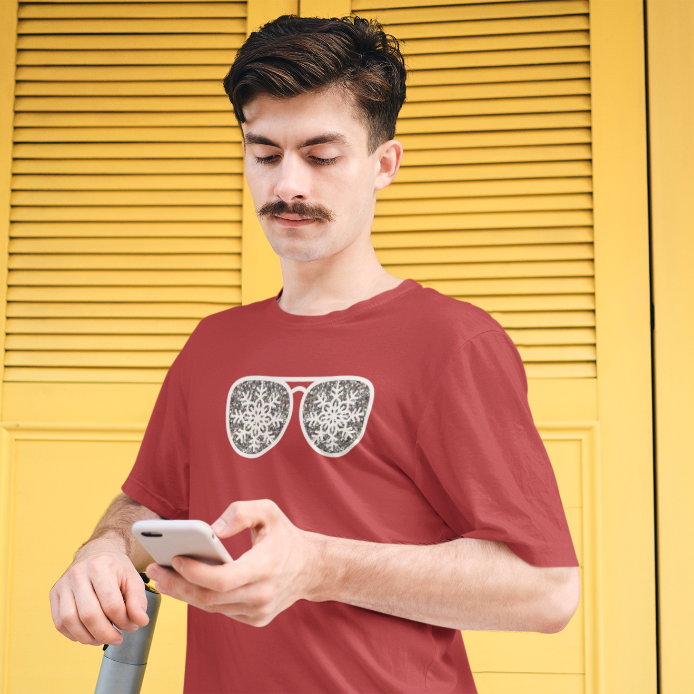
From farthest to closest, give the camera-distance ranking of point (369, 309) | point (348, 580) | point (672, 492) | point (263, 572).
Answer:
1. point (672, 492)
2. point (369, 309)
3. point (348, 580)
4. point (263, 572)

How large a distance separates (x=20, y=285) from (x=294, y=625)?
3.27 ft

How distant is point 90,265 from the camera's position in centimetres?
135

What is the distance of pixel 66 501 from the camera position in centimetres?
130

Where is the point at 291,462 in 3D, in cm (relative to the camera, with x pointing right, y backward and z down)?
(-7, -80, 14)

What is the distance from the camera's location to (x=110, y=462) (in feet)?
4.25

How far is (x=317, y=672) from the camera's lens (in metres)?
0.72

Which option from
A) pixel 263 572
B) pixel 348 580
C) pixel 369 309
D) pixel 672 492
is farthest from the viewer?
pixel 672 492

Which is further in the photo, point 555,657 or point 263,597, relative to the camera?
point 555,657

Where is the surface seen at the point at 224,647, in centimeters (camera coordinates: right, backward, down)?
(-15, -79, 36)

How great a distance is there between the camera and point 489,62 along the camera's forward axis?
1.28 m

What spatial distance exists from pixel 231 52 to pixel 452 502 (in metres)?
1.05

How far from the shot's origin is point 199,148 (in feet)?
4.42

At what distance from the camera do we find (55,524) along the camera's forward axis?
4.25 ft

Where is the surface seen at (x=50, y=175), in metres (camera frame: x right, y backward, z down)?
(-0.63, -1.38, -0.36)

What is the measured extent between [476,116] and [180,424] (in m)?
0.83

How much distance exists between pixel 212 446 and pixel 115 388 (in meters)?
0.54

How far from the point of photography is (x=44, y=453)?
1.31 metres

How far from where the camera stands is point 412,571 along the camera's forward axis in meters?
0.70

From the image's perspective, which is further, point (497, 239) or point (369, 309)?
point (497, 239)

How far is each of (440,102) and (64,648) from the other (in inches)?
51.3

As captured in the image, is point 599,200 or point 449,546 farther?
point 599,200

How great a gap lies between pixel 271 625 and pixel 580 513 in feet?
2.23
